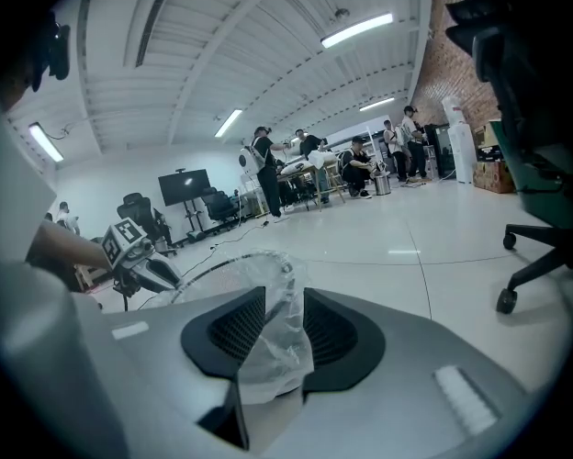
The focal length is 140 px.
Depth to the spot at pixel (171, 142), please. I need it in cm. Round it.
about 263 cm
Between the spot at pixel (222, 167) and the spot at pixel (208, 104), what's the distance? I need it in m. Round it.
about 1.96 m
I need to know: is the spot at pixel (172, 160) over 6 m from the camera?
no
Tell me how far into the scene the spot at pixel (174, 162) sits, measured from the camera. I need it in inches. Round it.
about 111 in
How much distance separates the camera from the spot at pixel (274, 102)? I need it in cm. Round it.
about 283 cm
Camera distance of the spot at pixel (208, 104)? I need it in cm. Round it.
about 213 cm
